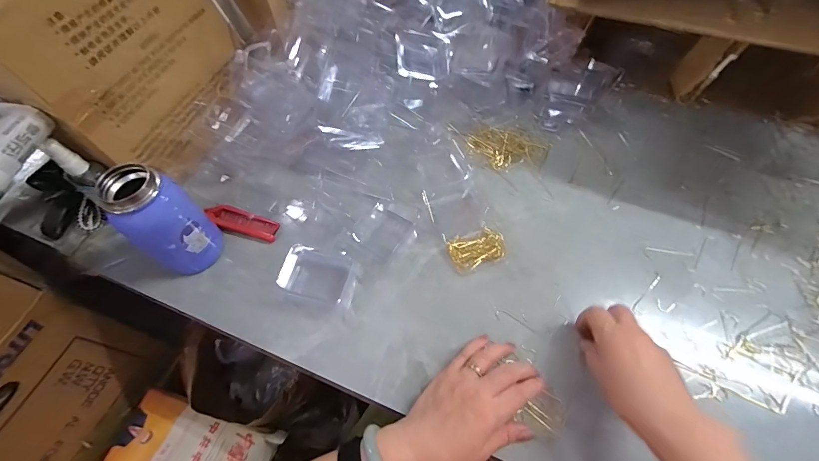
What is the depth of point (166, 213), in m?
0.383
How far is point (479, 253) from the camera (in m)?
0.451
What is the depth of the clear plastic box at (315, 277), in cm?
43.9
